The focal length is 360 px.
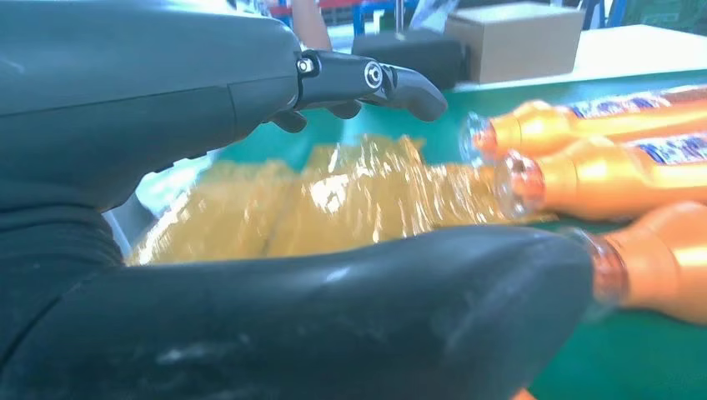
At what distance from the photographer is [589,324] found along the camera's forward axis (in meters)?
0.25

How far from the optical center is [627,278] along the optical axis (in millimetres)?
226

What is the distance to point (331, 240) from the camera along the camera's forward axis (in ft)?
1.16
